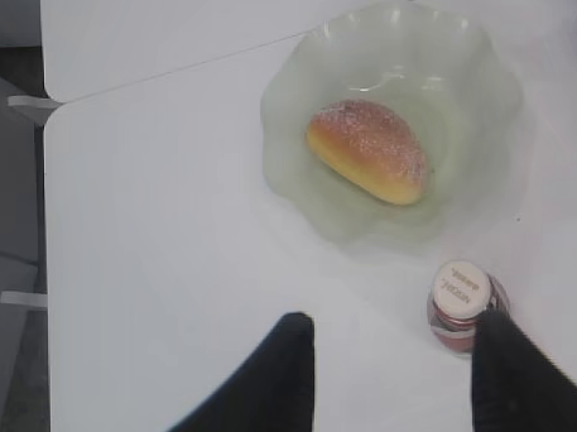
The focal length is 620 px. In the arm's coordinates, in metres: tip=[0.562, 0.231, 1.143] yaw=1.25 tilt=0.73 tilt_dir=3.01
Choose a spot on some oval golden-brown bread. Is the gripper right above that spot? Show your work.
Oval golden-brown bread: pixel (359, 137)
Where the gripper would land: (468, 403)
Error right in the image ≈ -0.076 m
Error up in the image ≈ 0.198 m
Image right, in the arm's axes = (cos(yaw), sin(yaw)) = (cos(1.25), sin(1.25)) = (0.315, 0.949)
Image up, in the arm's axes = (-sin(yaw), cos(yaw)) = (-0.949, 0.315)
Move = error right × image right + error up × image up = -0.076 × (0.315, 0.949) + 0.198 × (-0.949, 0.315) = (-0.212, -0.010) m
Goal = tip + move = (0.562, 0.231) + (-0.212, -0.010) = (0.350, 0.221) m
Distance to move = √((-0.212)² + (-0.010)²) = 0.212 m
Lined up (within 0.02 m)? 0.212 ≥ 0.02, so no
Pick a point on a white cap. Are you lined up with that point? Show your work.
White cap: pixel (462, 289)
Where the gripper would land: (468, 403)
Error right in the image ≈ 0.005 m
Error up in the image ≈ 0.054 m
Image right, in the arm's axes = (cos(yaw), sin(yaw)) = (cos(1.25), sin(1.25)) = (0.315, 0.949)
Image up, in the arm's axes = (-sin(yaw), cos(yaw)) = (-0.949, 0.315)
Move = error right × image right + error up × image up = 0.005 × (0.315, 0.949) + 0.054 × (-0.949, 0.315) = (-0.050, 0.022) m
Goal = tip + move = (0.562, 0.231) + (-0.050, 0.022) = (0.512, 0.253) m
Distance to move = √((-0.050)² + 0.022²) = 0.055 m
Lined up (within 0.02 m)? 0.055 ≥ 0.02, so no
